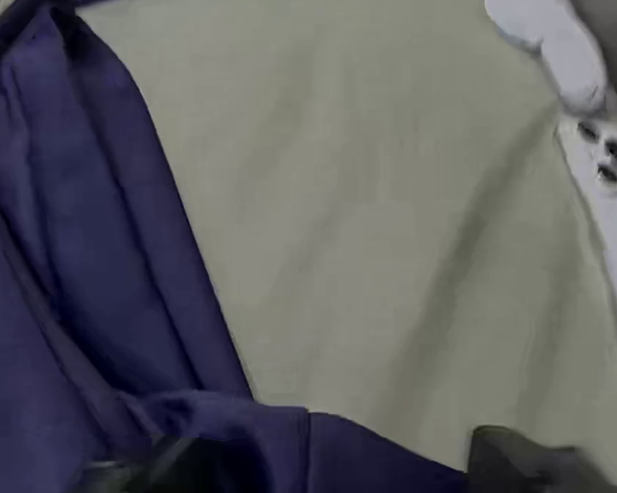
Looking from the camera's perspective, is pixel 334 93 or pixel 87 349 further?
pixel 334 93

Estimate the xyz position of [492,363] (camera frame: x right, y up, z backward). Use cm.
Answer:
(7.4, -4.8, -15.4)

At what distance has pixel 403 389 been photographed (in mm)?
153

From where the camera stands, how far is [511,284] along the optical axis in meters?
0.169

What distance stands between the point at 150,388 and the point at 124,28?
0.272 m

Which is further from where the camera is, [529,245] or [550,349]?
[529,245]

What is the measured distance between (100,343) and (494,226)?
184mm

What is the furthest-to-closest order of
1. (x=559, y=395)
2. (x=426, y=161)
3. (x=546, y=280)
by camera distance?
(x=426, y=161) → (x=546, y=280) → (x=559, y=395)

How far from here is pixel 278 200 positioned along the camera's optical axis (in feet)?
0.642

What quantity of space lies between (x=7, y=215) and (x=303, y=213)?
0.166 meters

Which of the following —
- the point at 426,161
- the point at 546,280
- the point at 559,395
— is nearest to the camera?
the point at 559,395

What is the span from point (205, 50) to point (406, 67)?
5.18 inches

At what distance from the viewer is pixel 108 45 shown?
26.7cm

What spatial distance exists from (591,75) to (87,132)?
11.63 inches

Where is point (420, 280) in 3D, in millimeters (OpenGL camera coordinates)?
(48, -15, -173)

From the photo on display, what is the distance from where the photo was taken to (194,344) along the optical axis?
16.4 cm

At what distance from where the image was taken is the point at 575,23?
0.691 ft

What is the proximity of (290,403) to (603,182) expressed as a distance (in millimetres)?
191

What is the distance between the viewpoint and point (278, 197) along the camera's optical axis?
197 millimetres

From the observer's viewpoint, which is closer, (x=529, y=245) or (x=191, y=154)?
(x=529, y=245)

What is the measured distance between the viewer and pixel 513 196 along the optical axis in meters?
0.189

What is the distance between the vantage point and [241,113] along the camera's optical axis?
0.736ft

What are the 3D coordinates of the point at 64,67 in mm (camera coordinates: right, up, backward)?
(-169, 122, -240)
